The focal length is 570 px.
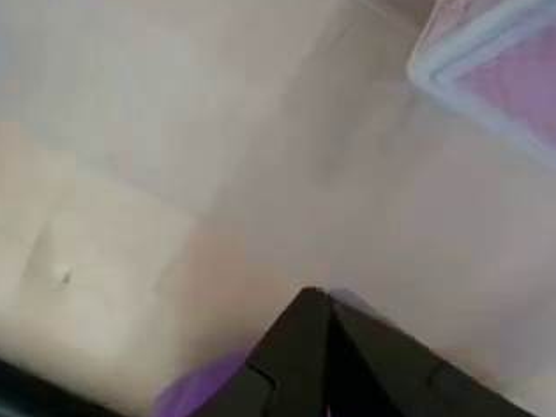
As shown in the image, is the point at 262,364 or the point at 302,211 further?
the point at 302,211

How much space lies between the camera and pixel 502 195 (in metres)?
0.159

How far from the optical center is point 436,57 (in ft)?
0.410

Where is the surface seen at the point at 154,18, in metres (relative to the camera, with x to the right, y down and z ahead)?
(-0.031, -0.047, 0.142)

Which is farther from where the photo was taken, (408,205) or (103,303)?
(103,303)

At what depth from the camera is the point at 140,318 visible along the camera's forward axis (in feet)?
0.737

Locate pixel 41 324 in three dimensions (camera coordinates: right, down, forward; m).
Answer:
(-0.100, 0.049, 0.240)

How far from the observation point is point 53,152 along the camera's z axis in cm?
17.9

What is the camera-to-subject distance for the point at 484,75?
0.409ft

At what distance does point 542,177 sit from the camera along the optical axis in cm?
15.3

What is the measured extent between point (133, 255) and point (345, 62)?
106mm

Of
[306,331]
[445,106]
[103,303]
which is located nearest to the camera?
[306,331]

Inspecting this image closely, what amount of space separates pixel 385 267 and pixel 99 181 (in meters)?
0.096

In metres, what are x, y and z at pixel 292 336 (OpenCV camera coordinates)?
(0.002, 0.019, 0.082)

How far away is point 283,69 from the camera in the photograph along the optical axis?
0.145m

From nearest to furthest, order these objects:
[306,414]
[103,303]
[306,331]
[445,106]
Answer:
[306,414], [306,331], [445,106], [103,303]

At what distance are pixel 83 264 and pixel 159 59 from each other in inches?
3.74

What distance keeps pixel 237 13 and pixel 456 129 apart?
0.205 feet

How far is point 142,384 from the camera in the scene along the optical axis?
0.818 ft

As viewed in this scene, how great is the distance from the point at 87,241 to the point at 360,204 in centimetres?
9.9

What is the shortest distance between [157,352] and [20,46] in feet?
0.433

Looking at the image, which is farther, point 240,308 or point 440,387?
point 240,308

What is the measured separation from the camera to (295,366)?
7.2cm
